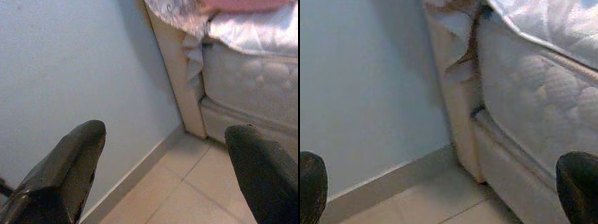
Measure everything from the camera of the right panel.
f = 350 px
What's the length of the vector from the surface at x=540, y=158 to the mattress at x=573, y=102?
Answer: 0.169 m.
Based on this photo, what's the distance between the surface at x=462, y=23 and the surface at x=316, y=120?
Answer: 0.431 m.
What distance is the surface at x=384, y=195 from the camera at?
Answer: 1.024 m.
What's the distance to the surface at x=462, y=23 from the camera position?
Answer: 0.666 m.
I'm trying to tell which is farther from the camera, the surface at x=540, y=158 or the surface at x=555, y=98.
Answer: The surface at x=540, y=158.
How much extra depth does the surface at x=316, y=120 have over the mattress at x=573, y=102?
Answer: 0.335 m.
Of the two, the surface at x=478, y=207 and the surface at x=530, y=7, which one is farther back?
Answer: The surface at x=478, y=207.
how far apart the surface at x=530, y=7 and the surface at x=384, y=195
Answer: 0.689 m.
